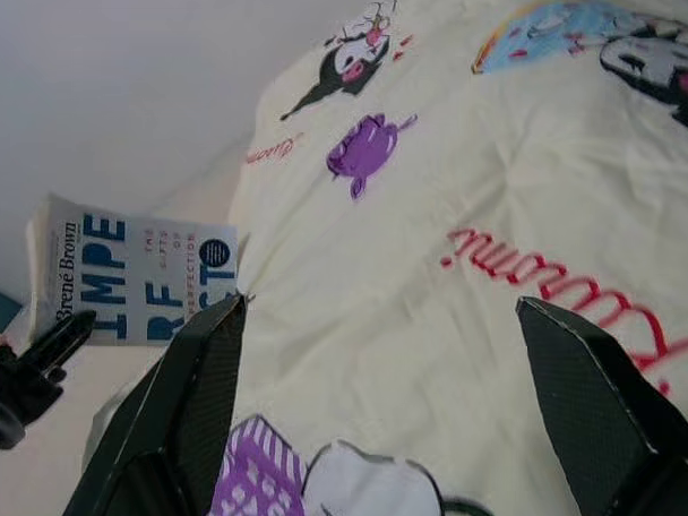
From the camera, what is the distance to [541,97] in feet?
1.016

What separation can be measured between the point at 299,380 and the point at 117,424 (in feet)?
0.712

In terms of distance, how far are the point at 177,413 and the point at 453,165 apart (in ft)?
0.951

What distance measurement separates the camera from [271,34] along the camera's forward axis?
33.26 inches

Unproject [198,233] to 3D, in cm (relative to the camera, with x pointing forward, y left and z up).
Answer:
(52.9, 16.7, 2.8)

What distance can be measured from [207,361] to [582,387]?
0.221 ft

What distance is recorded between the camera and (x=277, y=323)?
0.343 metres

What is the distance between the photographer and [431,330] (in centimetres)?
23.6

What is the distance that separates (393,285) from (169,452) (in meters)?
0.221

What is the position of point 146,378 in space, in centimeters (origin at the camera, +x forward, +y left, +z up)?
(7.8, 3.3, -2.0)

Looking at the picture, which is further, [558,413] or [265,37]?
[265,37]

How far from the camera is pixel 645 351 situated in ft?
0.568

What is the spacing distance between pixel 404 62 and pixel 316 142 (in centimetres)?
13.8

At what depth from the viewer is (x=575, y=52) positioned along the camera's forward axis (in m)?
0.324

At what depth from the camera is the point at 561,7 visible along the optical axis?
15.13 inches

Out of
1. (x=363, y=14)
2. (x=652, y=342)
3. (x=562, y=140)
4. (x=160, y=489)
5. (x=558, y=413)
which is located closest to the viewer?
(x=160, y=489)

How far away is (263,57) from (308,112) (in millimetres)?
292

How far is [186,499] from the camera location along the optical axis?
0.232 feet

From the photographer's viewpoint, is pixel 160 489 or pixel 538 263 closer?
pixel 160 489

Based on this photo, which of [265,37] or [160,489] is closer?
[160,489]

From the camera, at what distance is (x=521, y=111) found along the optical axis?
1.031 ft

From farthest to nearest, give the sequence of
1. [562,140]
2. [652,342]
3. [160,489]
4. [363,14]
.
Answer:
1. [363,14]
2. [562,140]
3. [652,342]
4. [160,489]

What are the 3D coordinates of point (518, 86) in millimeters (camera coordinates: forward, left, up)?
(333, -127, 125)
